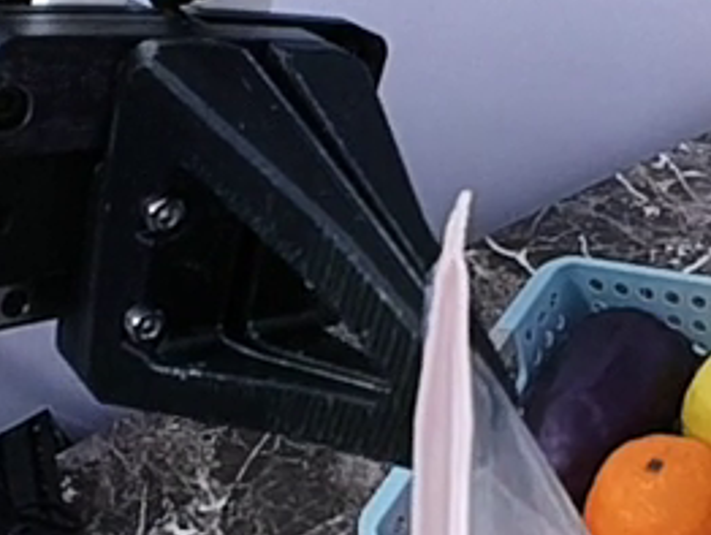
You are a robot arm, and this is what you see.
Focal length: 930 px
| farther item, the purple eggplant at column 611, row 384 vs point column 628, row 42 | point column 628, row 42 |
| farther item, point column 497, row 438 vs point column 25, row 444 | point column 25, row 444 |
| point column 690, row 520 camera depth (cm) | 37.0 |
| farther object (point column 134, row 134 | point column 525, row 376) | point column 525, row 376 |
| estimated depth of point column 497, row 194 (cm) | 73.3 |
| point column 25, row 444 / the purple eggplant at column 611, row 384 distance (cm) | 43.1 |
